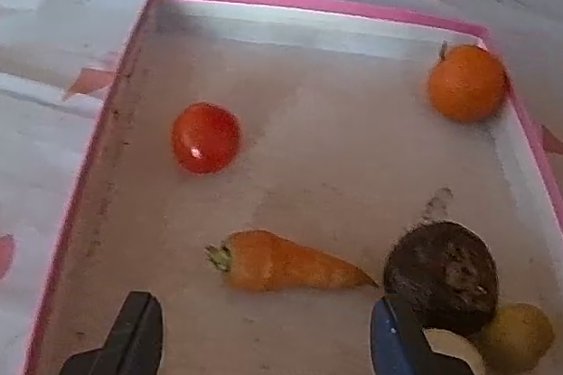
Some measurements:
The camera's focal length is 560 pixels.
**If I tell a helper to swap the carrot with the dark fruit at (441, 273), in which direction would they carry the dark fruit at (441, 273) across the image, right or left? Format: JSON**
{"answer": "left"}

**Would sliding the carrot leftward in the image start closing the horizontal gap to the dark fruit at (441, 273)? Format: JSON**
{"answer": "no"}

